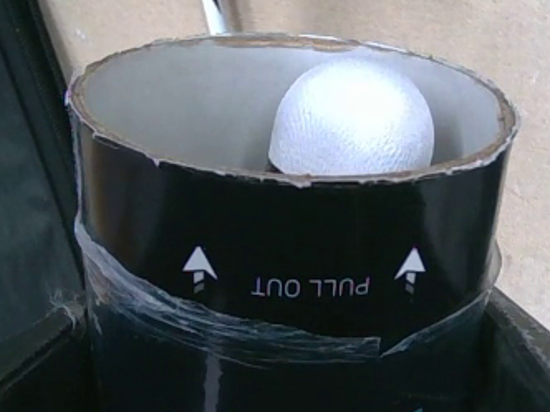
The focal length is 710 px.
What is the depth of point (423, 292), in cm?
8.9
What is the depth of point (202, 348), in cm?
8.8
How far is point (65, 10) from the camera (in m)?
0.27
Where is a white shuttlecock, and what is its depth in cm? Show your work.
Pixel: (353, 128)
Edge pixels: (277, 116), (431, 116)
Size in the image = 431 - 277 = 154 px
Real size: about 2.4 cm
Depth = focal length * real size / size in the image = 710 * 2.4 / 154 = 11.1 cm
